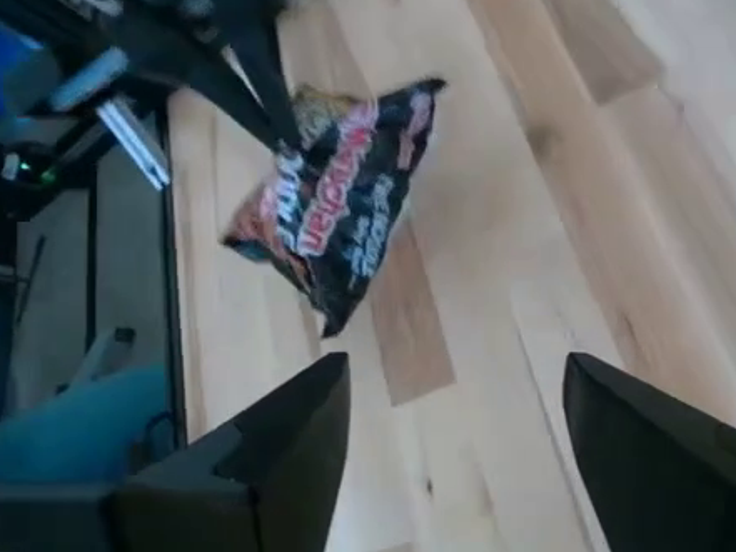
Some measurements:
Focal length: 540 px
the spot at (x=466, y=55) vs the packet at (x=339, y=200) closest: the packet at (x=339, y=200)
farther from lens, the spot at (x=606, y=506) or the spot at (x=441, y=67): the spot at (x=441, y=67)
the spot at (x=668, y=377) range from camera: 23.8 cm
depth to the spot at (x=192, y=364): 44.6 cm
